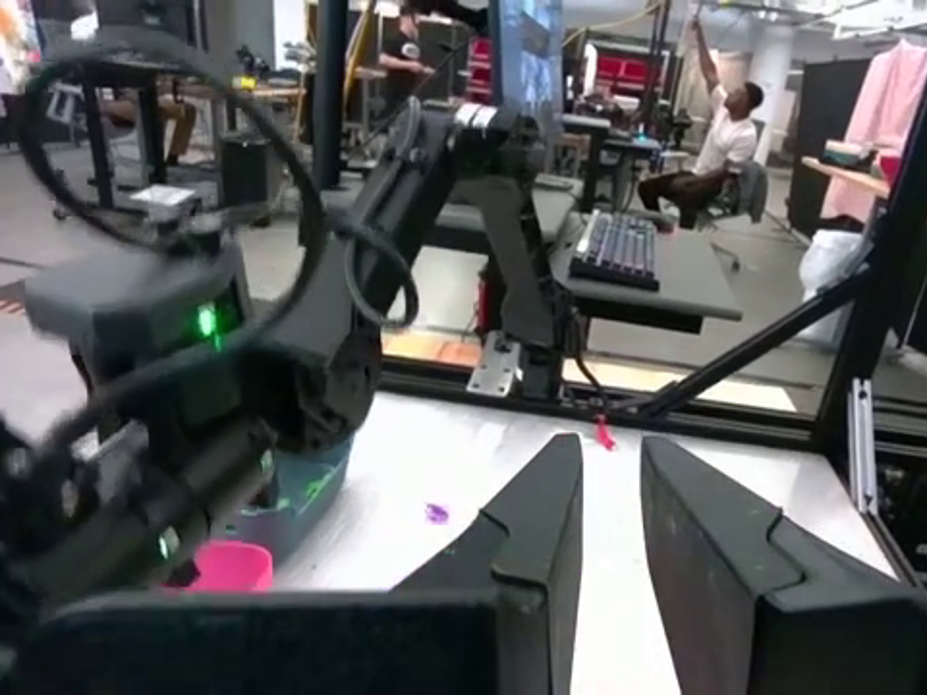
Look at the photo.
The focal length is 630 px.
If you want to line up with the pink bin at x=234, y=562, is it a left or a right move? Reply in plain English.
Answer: For alignment with the pink bin, the direction of travel is left.
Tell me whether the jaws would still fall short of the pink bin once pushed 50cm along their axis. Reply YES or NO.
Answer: NO
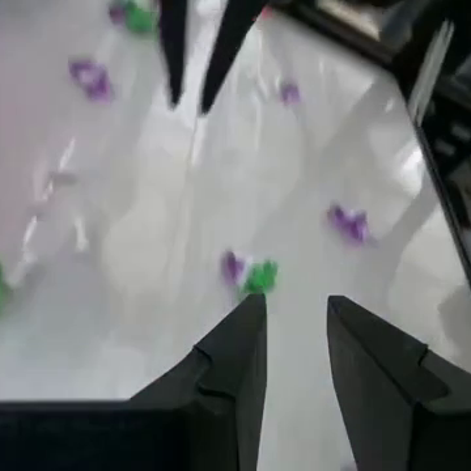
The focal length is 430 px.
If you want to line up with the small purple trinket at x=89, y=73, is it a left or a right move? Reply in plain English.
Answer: For alignment with the small purple trinket at x=89, y=73, the direction of travel is left.
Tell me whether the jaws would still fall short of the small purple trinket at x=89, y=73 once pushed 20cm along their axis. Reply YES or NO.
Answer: YES
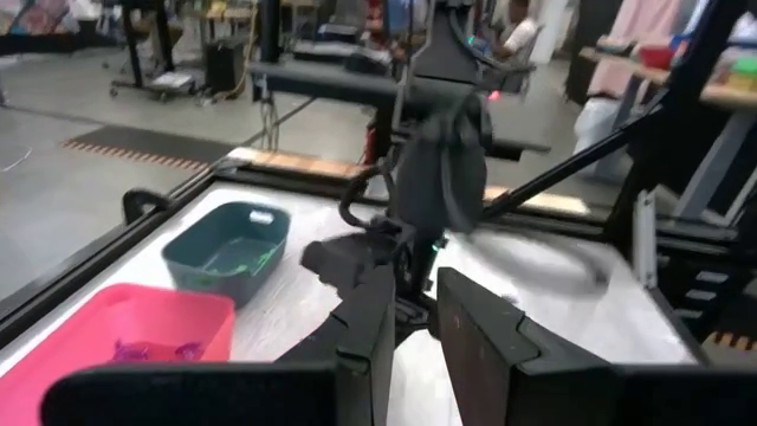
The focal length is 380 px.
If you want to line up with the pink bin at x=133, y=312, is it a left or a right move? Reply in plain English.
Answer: For alignment with the pink bin, the direction of travel is left.
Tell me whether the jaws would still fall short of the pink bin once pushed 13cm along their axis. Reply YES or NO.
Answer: YES
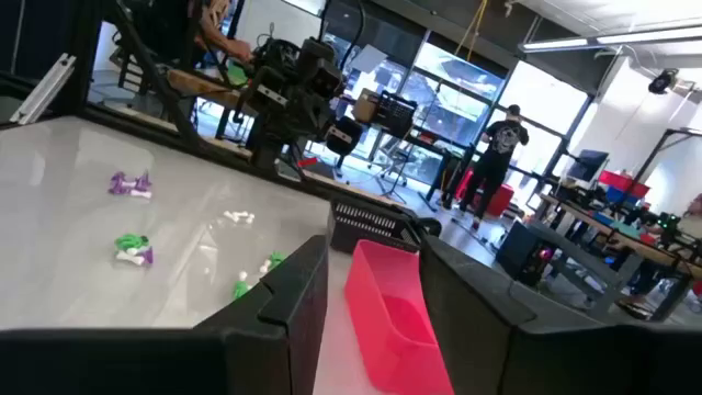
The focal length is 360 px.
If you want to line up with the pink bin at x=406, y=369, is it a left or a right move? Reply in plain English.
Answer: For alignment with the pink bin, the direction of travel is right.
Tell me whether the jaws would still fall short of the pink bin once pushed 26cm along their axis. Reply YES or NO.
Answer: NO
